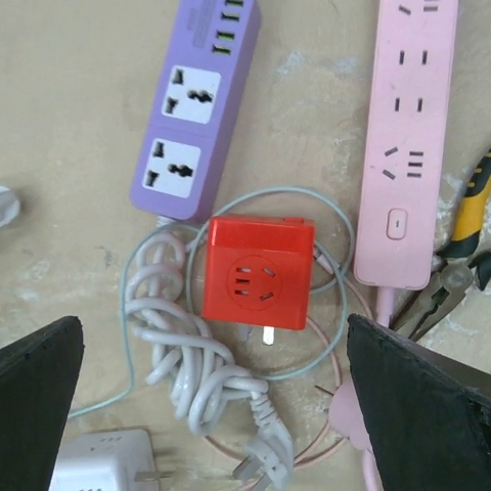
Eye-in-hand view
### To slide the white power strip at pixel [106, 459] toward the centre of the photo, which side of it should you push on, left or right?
left

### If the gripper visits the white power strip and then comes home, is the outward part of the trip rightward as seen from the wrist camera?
no

